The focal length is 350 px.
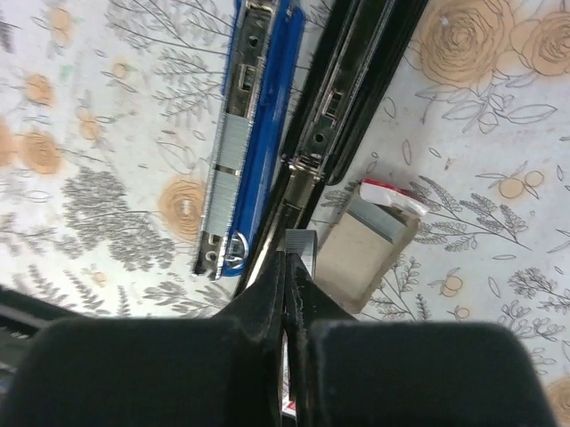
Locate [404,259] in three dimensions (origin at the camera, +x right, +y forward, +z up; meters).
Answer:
(0.067, 0.199, -0.024)

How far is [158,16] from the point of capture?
0.599 feet

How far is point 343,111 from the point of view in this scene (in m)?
0.152

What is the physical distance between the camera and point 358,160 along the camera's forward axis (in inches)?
7.33

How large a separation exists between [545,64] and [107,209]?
253mm

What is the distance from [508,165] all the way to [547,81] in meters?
0.041

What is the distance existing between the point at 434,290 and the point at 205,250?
0.132 metres

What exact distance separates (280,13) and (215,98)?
61mm

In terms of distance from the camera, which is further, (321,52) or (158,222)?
(158,222)

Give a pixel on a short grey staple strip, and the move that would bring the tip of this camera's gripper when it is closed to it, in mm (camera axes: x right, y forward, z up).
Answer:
[300,242], offset (6, -6, 8)

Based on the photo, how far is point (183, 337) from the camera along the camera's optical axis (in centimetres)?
3.3

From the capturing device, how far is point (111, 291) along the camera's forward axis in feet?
0.810

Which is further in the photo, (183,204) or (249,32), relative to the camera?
(183,204)

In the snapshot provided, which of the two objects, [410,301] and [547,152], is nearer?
[547,152]

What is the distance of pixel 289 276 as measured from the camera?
112 mm

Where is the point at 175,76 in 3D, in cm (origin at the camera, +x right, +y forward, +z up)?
(-6.2, 19.1, 7.8)

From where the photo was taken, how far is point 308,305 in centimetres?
8.7

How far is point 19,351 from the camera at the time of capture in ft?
0.936
